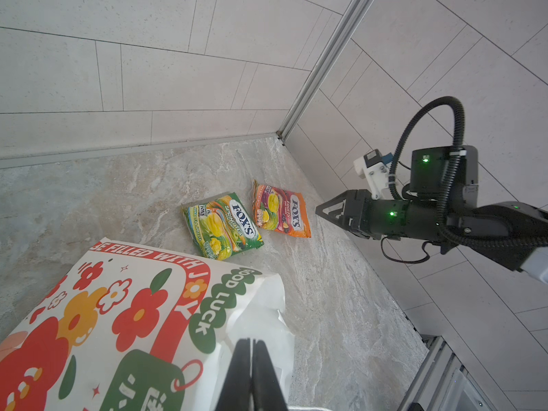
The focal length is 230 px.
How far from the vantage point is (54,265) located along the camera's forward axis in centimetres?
31.4

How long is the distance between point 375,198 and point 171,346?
1.260 feet

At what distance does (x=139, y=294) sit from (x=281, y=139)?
2.423ft

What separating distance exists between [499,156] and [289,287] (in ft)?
1.597

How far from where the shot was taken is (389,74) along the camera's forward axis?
2.018ft

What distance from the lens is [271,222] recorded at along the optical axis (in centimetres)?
54.1

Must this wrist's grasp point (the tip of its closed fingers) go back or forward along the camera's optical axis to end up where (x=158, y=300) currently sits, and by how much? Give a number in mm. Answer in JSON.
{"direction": "forward", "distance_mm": 88}

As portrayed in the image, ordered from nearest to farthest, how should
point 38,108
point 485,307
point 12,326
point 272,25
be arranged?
1. point 12,326
2. point 38,108
3. point 272,25
4. point 485,307

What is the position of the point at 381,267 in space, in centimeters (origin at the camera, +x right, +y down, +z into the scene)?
(31.7, 17.8, 72.5)

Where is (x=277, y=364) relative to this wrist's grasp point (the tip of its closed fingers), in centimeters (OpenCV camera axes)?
(1.4, 3.9, 5.3)

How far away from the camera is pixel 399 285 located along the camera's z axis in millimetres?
699

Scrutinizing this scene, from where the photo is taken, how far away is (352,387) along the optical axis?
451 millimetres

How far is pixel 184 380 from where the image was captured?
0.124m

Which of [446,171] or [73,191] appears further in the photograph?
[73,191]

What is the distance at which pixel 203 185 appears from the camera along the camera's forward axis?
0.538 metres

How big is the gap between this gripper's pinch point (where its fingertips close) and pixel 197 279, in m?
0.109

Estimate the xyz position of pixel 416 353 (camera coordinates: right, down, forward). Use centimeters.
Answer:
(34.2, 33.7, 58.1)

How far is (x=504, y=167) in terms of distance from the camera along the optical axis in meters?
0.521

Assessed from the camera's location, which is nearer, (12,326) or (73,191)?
(12,326)

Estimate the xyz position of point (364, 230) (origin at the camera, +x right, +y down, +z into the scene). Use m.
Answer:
(0.150, 0.042, 0.409)

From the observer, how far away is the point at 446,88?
553 mm

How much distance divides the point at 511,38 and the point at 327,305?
574mm

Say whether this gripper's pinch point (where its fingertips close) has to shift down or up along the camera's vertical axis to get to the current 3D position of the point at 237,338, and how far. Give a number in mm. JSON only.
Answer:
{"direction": "down", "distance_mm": 24}

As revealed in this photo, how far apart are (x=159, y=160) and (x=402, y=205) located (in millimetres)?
497

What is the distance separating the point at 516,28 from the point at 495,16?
39mm

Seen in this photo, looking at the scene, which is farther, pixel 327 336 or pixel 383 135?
pixel 383 135

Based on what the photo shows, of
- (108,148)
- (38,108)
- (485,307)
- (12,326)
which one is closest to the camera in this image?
(12,326)
